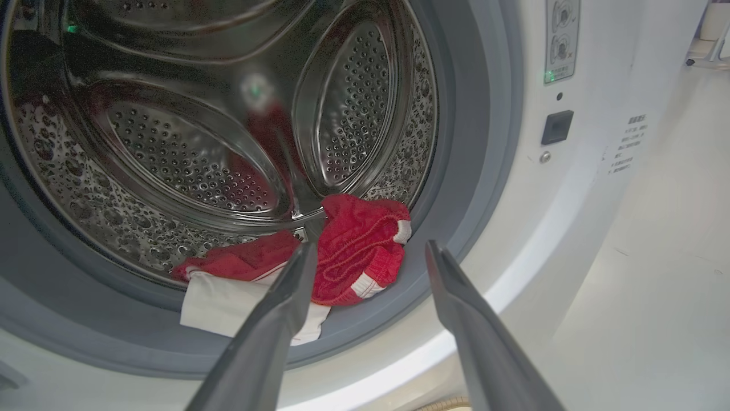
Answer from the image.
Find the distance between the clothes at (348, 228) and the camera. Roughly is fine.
About 11 in.
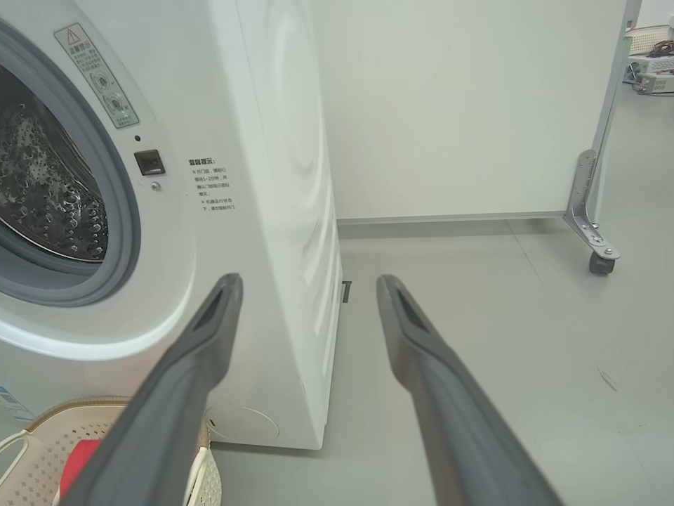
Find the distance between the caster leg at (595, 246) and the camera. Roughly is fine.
About 34 in.
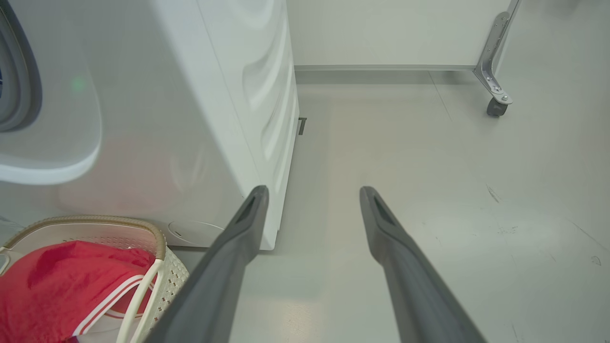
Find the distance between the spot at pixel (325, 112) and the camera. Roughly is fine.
About 31 in.
